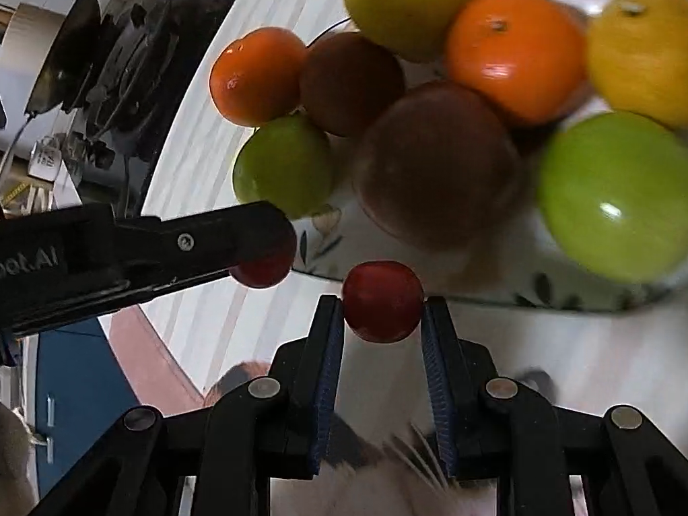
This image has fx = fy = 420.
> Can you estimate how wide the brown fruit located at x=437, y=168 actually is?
approx. 5.9 cm
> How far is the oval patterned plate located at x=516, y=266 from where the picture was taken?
approx. 16.2 cm
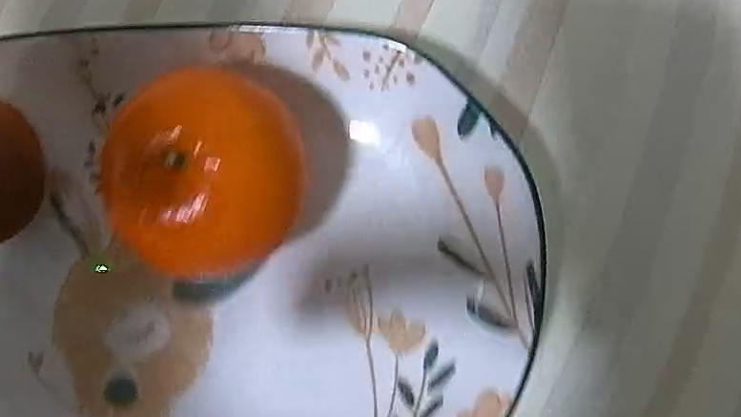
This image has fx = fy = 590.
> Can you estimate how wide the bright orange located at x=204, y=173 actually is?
approx. 5.7 cm
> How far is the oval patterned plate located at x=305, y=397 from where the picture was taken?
approx. 19.3 cm
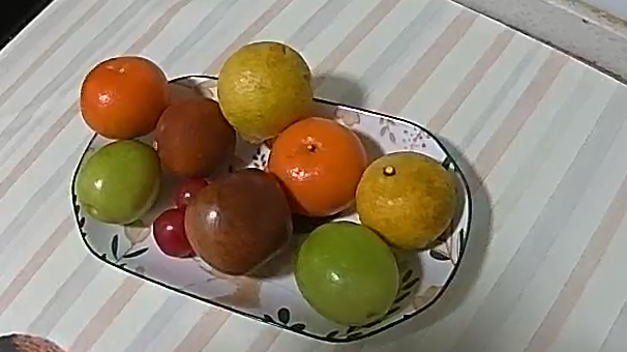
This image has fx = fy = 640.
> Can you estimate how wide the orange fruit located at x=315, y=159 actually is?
approx. 5.4 cm
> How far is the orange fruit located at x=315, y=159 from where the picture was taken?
approx. 38.3 cm
